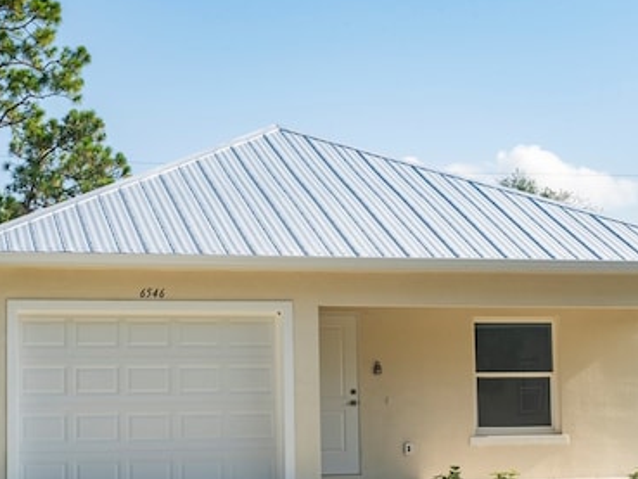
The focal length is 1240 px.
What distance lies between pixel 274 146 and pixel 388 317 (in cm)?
325

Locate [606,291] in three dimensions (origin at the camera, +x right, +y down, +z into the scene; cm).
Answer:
(351, 64, 1531)

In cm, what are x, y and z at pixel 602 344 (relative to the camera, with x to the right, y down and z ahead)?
(379, 141, 1672)

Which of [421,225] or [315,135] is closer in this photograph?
[421,225]

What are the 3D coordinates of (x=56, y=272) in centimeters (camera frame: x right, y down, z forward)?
(-285, 36, 1343)

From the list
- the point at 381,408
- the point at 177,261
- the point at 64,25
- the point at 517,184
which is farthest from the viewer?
the point at 517,184

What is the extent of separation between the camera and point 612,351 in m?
16.8

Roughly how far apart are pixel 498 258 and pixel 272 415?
3.18m

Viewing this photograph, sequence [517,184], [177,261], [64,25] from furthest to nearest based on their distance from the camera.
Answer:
[517,184] > [64,25] > [177,261]

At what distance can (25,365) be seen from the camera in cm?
1359

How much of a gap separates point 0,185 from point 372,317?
18.6 metres

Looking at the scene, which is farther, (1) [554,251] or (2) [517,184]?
(2) [517,184]

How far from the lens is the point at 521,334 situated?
16555 millimetres

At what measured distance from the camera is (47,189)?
32.2m

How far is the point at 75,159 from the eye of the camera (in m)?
32.4

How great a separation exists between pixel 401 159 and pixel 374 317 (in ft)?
9.06

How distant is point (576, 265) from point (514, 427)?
9.22 ft

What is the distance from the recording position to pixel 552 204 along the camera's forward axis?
17139 mm

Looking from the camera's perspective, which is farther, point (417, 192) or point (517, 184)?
point (517, 184)

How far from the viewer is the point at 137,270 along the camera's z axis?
13665 mm

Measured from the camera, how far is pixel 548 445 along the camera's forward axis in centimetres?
1627

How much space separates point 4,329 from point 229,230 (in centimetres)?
280

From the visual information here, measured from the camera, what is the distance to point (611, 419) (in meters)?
16.7
